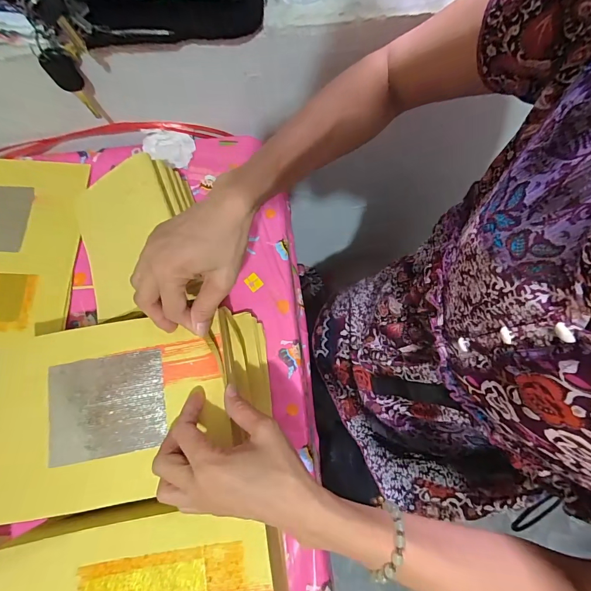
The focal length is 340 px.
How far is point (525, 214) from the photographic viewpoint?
0.712 feet

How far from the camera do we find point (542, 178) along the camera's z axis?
0.209 meters

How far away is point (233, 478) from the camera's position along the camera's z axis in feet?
0.828

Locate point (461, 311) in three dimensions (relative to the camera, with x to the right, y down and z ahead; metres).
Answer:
(0.147, 0.014, 0.302)

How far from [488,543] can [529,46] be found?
35.9 cm

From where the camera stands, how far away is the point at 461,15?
0.891 ft

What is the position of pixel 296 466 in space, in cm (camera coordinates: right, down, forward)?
(0.1, 13.1, 26.3)

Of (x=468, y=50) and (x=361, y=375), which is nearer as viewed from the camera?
(x=468, y=50)

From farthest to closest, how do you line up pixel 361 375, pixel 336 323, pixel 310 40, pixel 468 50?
pixel 336 323 > pixel 361 375 > pixel 310 40 > pixel 468 50

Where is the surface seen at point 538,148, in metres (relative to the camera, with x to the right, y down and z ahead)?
(0.149, -0.090, 0.209)

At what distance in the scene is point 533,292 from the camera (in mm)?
224

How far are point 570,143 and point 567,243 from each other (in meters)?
0.057

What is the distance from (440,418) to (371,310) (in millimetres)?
185

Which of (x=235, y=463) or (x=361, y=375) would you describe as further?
(x=361, y=375)

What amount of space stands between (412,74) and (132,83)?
12.54 inches

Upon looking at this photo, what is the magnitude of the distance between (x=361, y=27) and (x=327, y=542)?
0.489 meters

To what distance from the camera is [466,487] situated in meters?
0.428

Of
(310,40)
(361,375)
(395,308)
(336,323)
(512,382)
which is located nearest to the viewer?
(512,382)

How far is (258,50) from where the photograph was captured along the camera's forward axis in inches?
15.07

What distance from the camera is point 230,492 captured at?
0.256 metres

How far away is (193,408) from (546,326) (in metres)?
0.272

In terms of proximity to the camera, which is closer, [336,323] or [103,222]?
[103,222]

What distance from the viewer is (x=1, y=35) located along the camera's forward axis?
0.349 m
